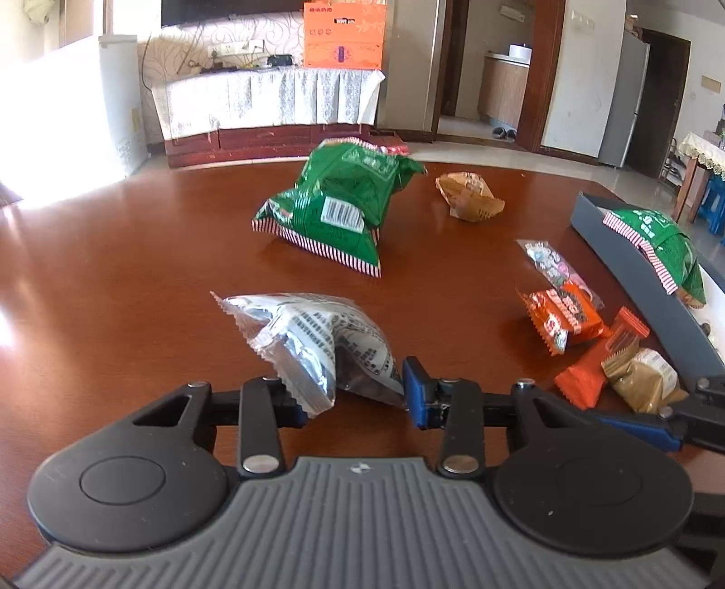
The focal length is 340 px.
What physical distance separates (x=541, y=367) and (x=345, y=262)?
0.516ft

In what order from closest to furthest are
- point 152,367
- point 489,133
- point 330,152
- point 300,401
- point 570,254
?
point 300,401
point 152,367
point 330,152
point 570,254
point 489,133

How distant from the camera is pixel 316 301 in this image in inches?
5.10

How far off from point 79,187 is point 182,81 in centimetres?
80.3

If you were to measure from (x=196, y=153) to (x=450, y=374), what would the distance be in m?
1.884

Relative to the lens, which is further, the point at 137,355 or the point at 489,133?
the point at 489,133

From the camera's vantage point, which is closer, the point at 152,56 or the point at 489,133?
the point at 152,56

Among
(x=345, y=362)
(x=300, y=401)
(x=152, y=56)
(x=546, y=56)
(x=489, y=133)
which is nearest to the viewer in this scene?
(x=300, y=401)

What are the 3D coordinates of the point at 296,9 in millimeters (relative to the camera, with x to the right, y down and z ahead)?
(-395, -1612, 1477)

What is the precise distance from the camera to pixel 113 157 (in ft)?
4.282

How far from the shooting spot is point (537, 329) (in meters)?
0.214

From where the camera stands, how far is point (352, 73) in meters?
1.486

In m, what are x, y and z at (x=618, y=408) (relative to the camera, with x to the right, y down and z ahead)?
(0.166, 0.080, 0.163)

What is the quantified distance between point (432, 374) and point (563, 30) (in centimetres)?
304.2

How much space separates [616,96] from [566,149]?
891mm

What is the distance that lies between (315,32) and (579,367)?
179.2cm

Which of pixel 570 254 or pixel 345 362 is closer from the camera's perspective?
pixel 345 362

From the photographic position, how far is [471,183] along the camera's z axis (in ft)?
0.996

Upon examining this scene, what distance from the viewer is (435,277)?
253mm

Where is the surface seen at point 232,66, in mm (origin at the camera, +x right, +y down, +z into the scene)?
(-809, -1345, 1665)

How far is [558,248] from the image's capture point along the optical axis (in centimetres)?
30.2

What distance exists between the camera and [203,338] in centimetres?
19.3

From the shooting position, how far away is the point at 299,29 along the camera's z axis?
1.616m
